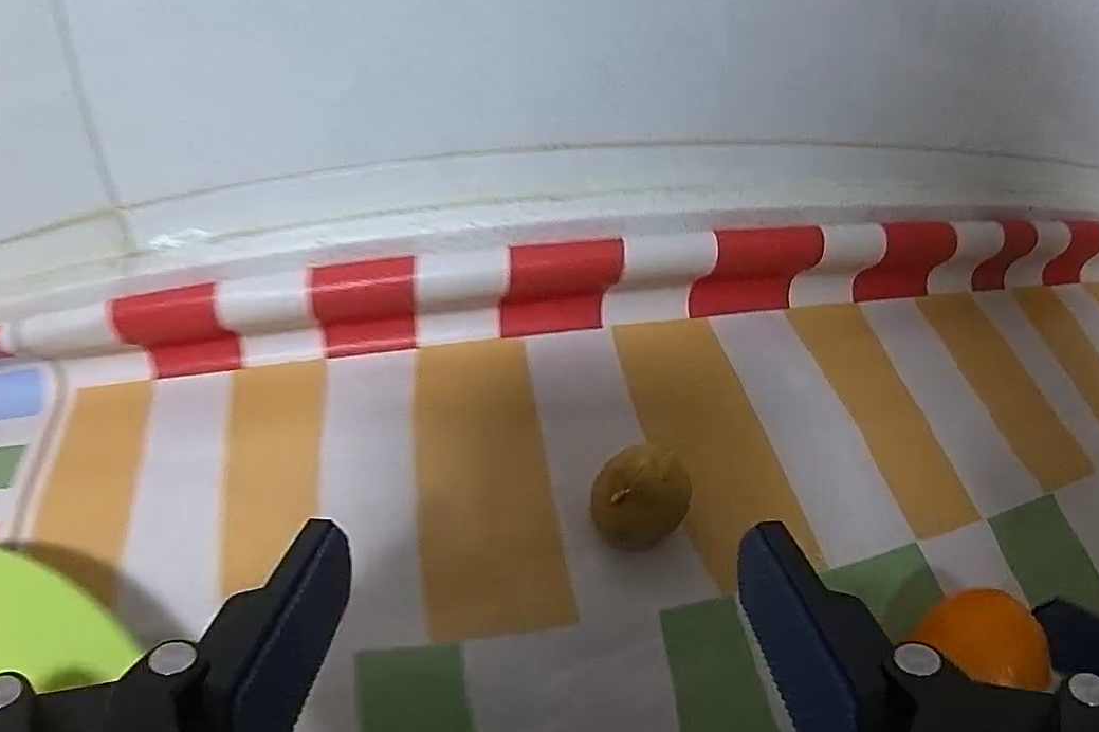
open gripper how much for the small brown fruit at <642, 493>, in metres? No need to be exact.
~0.03 metres

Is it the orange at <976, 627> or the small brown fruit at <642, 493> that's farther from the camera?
The small brown fruit

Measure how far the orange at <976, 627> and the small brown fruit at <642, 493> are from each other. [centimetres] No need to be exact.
~9 centimetres

